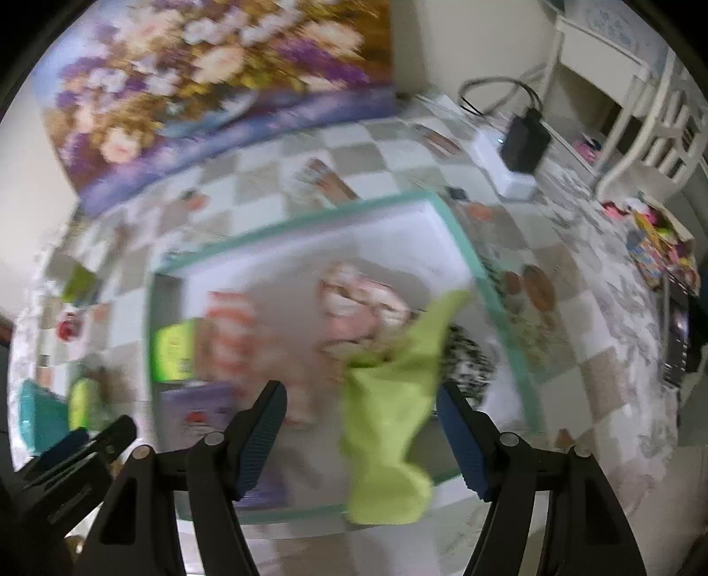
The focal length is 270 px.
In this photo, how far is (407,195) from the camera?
239 millimetres

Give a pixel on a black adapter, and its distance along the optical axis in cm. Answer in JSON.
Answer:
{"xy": [518, 151], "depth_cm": 23.0}

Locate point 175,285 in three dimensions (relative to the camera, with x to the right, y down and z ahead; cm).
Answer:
(-19.5, -2.9, 24.1)

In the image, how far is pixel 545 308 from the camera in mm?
224

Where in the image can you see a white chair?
(655, 115)

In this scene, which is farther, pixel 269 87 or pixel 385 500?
pixel 269 87

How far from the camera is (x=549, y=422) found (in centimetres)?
18.5

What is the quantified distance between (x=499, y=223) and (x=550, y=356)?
6.01 inches

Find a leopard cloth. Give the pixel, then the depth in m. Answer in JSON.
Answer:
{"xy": [469, 355], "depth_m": 0.174}

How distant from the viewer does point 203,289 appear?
0.777ft

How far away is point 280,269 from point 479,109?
0.47 meters

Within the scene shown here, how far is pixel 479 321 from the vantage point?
0.707ft

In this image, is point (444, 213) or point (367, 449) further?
point (444, 213)

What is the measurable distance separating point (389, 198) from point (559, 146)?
438 mm

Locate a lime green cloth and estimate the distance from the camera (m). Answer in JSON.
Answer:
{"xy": [394, 399], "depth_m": 0.144}

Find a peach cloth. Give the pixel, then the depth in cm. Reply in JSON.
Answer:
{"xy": [367, 301], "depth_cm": 19.4}

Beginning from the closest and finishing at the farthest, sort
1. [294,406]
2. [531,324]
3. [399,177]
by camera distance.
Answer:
1. [294,406]
2. [531,324]
3. [399,177]

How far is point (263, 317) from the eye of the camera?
0.23 meters

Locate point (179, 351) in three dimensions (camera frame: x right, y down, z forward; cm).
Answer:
(-13.9, 3.0, 17.6)

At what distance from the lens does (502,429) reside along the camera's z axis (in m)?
0.18

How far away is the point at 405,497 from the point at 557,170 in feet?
1.60

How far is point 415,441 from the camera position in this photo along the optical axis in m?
0.18
